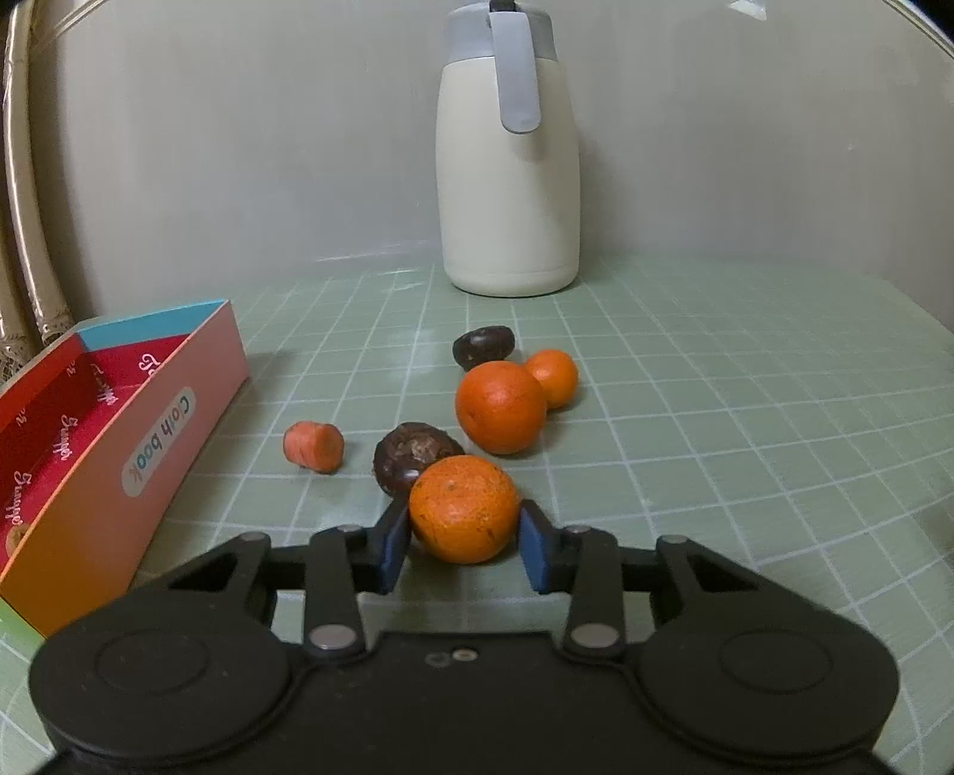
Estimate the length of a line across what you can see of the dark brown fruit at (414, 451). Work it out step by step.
Actual size ≈ 3.4 cm
Endpoints: (375, 479), (443, 431)
Apparent size = √((443 − 375)² + (479 − 431)²) = 83 px
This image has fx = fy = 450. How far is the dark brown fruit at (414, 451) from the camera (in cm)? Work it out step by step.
Distance from the camera = focal length × actual size / apparent size = 450 × 3.4 / 83 = 18.4 cm
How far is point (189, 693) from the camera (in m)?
0.041
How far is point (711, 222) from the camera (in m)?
0.457
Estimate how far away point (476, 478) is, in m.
0.144
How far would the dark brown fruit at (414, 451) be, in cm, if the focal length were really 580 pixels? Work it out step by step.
Distance from the camera = focal length × actual size / apparent size = 580 × 3.4 / 83 = 23.8 cm
